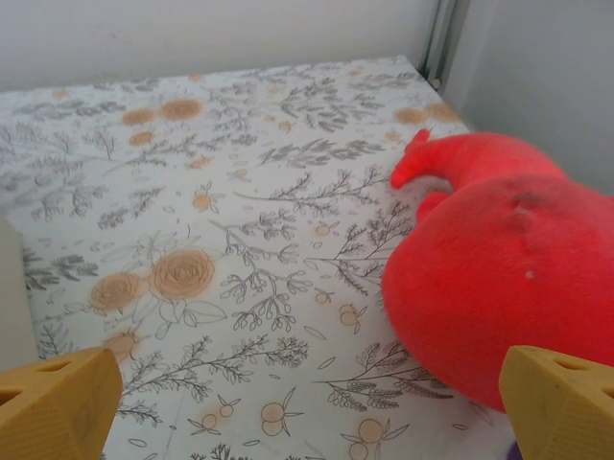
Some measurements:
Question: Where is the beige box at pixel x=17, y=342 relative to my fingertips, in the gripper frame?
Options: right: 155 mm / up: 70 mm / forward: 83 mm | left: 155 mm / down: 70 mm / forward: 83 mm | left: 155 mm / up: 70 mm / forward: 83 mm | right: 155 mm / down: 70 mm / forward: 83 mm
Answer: left: 155 mm / down: 70 mm / forward: 83 mm

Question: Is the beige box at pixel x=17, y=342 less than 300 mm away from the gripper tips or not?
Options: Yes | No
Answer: Yes

